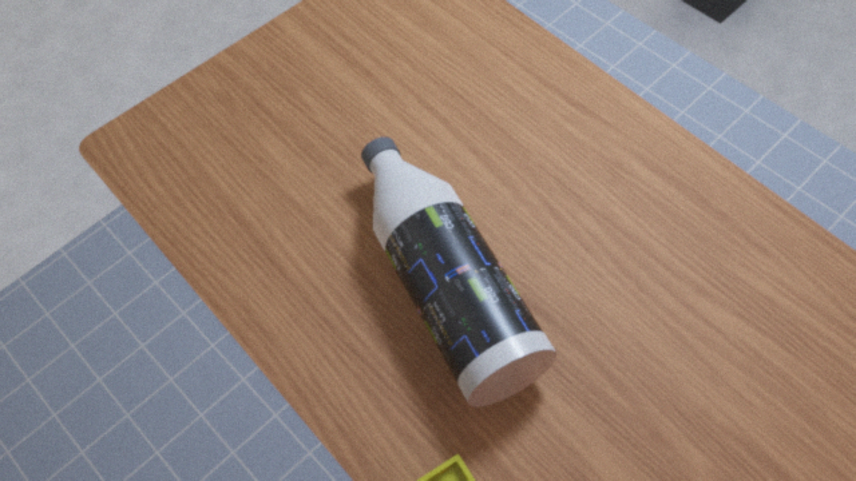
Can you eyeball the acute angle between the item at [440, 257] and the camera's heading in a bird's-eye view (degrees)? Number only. 22
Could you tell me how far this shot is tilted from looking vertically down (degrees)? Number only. 31
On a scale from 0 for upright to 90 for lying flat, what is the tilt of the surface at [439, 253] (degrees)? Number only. 78
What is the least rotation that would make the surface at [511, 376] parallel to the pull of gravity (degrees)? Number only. 0
